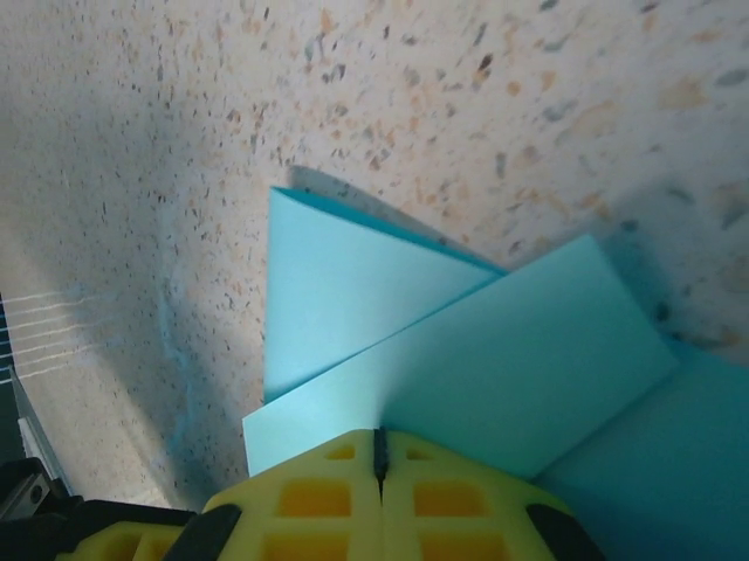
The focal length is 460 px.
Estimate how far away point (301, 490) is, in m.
0.070
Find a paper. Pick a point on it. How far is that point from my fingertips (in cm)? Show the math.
Where the fingertips would meet: at (383, 455), depth: about 9.3 cm
Paper: at (516, 371), depth: about 6.9 cm
Ahead = object depth - fingertip depth = 6.9 - 9.3 = -2.4 cm
Right of the fingertips: about 2.0 cm
Down from the fingertips: about -2.2 cm
Straight-line distance = sqrt(ahead^2 + right^2 + down^2) = sqrt((-2.4)^2 + 2.0^2 + (-2.2)^2) = 3.8 cm
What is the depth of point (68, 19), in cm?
18.6
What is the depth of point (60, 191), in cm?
24.6
